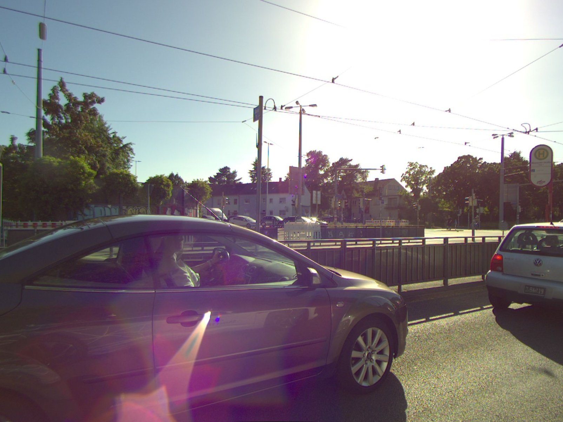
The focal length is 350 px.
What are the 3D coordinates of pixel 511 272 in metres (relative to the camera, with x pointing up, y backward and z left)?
(-0.92, -5.45, -3.59)

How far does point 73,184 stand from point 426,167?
69.3 metres

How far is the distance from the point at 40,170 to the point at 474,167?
72280mm

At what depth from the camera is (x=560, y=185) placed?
70.8 metres

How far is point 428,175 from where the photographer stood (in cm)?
6725

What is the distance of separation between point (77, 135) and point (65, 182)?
703 centimetres

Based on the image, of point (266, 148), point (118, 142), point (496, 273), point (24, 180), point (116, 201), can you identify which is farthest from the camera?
point (266, 148)

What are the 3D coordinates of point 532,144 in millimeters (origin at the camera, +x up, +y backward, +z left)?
(1896, -10283, -7385)

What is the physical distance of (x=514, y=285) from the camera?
538cm

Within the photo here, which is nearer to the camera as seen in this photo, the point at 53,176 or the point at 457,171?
the point at 53,176

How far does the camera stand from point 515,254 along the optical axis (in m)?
5.46

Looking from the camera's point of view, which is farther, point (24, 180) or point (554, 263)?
point (24, 180)

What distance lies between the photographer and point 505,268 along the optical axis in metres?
5.57

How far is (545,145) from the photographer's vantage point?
10.2 metres

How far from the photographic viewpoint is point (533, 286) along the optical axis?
17.2ft

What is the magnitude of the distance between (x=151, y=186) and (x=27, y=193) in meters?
7.24

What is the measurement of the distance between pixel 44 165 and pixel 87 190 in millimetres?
2598

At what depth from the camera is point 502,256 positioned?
5636 mm

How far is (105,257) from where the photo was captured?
3170mm

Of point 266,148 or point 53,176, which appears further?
point 266,148

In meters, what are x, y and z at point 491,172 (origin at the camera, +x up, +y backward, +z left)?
(6.47, -61.59, -37.01)

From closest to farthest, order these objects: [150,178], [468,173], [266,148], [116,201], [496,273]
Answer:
[496,273] < [116,201] < [150,178] < [266,148] < [468,173]

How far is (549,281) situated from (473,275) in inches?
122
